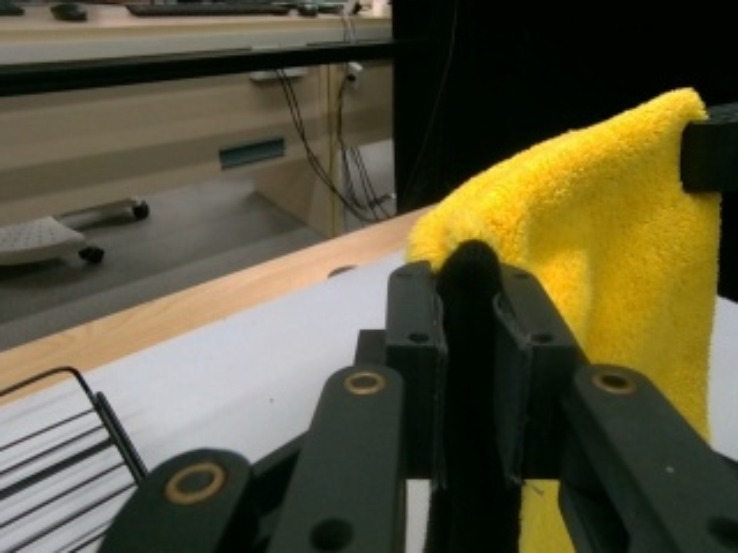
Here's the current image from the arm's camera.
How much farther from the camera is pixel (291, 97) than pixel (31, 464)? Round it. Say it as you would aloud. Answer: One hundred twenty centimetres
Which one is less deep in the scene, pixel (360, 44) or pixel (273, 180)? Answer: Pixel (360, 44)
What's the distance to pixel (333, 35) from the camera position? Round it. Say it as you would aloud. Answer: One hundred fifty-four centimetres
